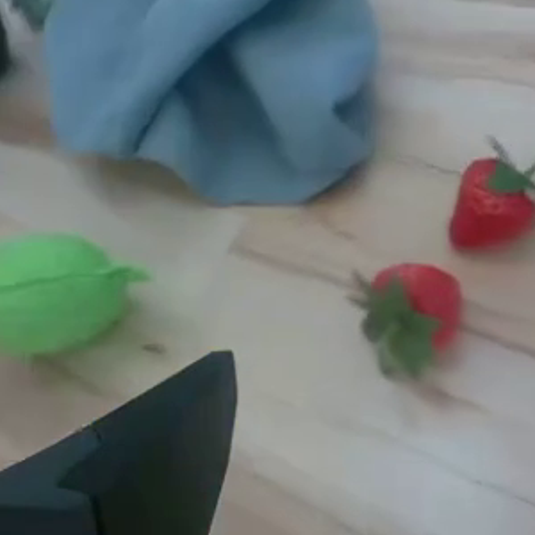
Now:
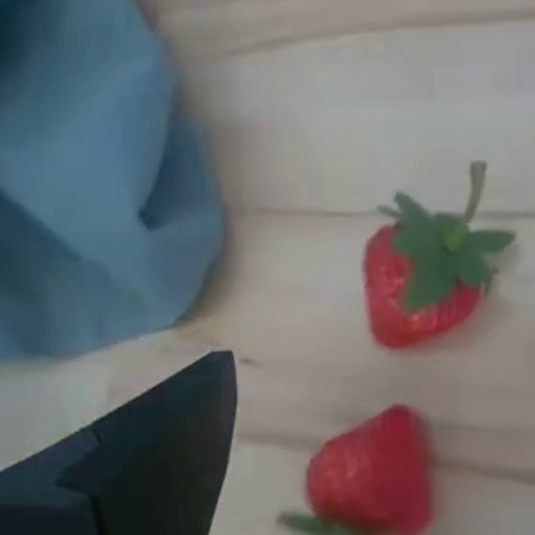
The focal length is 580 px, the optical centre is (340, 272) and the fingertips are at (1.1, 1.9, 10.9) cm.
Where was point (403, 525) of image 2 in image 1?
[433, 326]
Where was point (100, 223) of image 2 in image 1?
[306, 104]
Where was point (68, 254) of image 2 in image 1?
[265, 127]
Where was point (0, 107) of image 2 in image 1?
[269, 35]
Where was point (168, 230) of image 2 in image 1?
[346, 126]
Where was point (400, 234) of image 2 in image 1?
[491, 164]
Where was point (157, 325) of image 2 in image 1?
[294, 198]
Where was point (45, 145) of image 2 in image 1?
[293, 53]
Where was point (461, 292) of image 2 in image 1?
[523, 199]
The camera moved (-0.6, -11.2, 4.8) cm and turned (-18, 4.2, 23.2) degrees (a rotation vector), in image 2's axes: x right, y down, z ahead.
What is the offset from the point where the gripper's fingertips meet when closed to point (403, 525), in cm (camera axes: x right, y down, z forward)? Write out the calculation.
In image 1: (433, 326)
Lens distortion: small
Corrected for the turn = (433, 326) rotated by (18, -4.2, -23.2) degrees = (369, 113)
Shift in y = 113 - 525 = -412 px
Pixels from centre = 113 - 272 = -159 px
Depth = (focal length * move down - pixels from centre * move ahead) / shift = (580 * (-11.2) - (-159) * 4.8) / (-412) = (-6496 - (-763.2)) / (-412) = -5732.8 / (-412) = 13.9 cm
Right of the camera = (x - centre x) * depth / focal length = (403 - 340) * 13.9 / 580 = 1.5 cm
Down from the camera = (y - centre y) * depth / focal length = (525 - 272) * 13.9 / 580 = 6.1 cm
Offset = (right, down, depth) - fingertips = (1.5, 6.1, 13.9) - (1.1, 1.9, 10.9) = (0.4, 4.2, 3.0) cm
Between the fingers? no
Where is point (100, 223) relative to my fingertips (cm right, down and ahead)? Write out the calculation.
In image 1: (306, 104)
Lens distortion: small
Corrected for the turn = (306, 104) rotated by (18, -4.2, -23.2) degrees = (141, -76)
Shift in y = -76 - 223 = -299 px
Pixels from centre = -76 - 272 = -348 px
Depth = (focal length * move down - pixels from centre * move ahead) / shift = (580 * (-11.2) - (-348) * 4.8) / (-299) = (-6496 - (-1670.4)) / (-299) = -4825.6 / (-299) = 16.1 cm
Right of the camera = (x - centre x) * depth / focal length = (100 - 340) * 16.1 / 580 = -6.7 cm
Down from the camera = (y - centre y) * depth / focal length = (223 - 272) * 16.1 / 580 = -1.4 cm
Offset = (right, down, depth) - fingertips = (-6.7, -1.4, 16.1) - (1.1, 1.9, 10.9) = (-7.8, -3.3, 5.2) cm
Between the fingers? no
